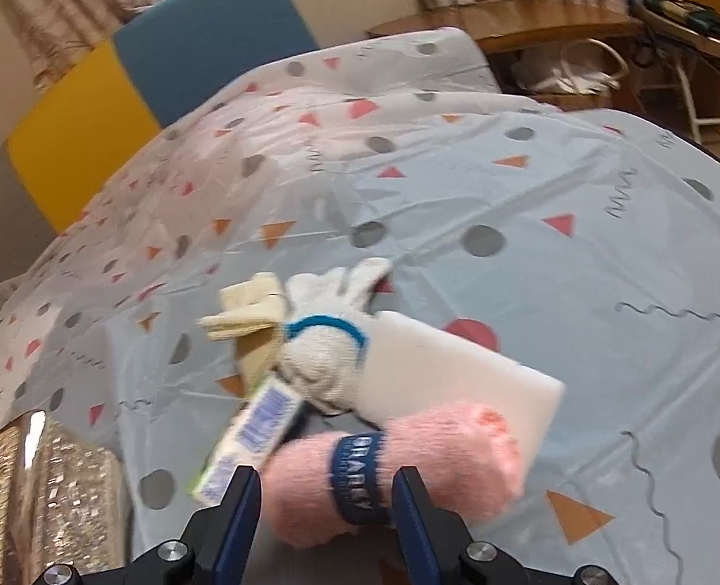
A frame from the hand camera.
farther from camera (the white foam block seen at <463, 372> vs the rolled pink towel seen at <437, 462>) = white foam block
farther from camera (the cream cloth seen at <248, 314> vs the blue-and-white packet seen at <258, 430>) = cream cloth
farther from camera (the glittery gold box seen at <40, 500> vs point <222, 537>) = glittery gold box seen at <40, 500>
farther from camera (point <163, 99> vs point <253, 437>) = point <163, 99>
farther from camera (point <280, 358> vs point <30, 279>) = point <30, 279>
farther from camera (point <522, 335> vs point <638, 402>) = point <522, 335>
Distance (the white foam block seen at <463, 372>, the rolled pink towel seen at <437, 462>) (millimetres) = 49
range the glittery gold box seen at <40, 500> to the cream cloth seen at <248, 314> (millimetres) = 166
